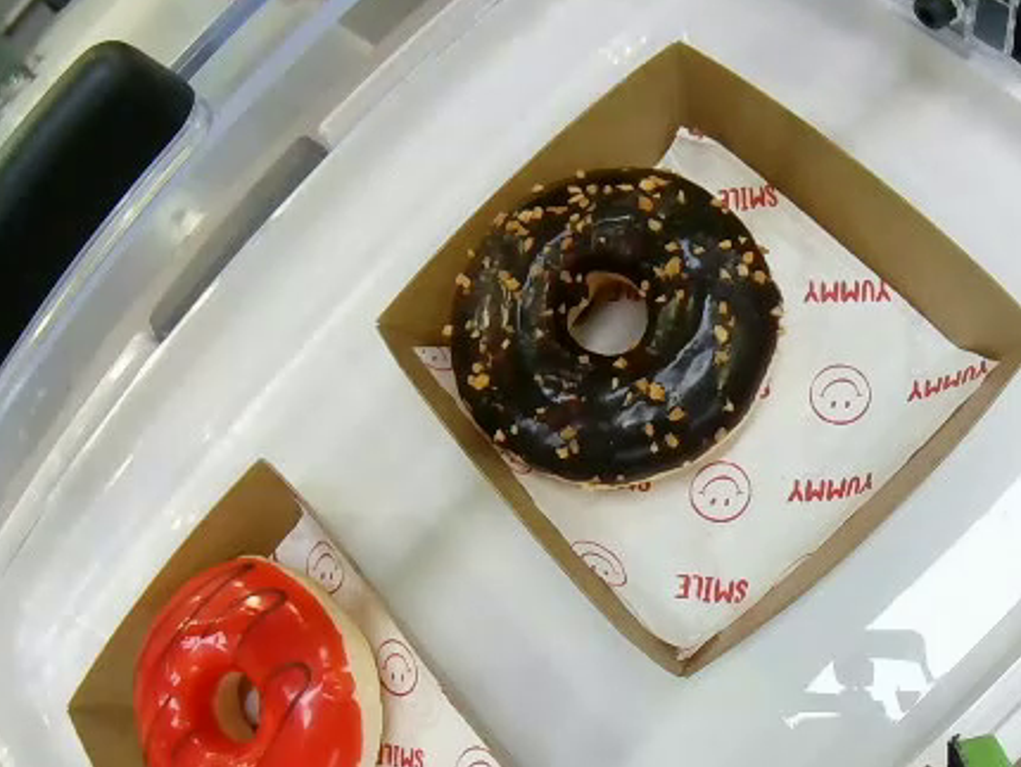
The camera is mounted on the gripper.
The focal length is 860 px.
The donut near (604, 419) width?
0.091 meters

For a two-finger grasp, how wide is the cardboard tray near (677, 86)?
0.145 meters

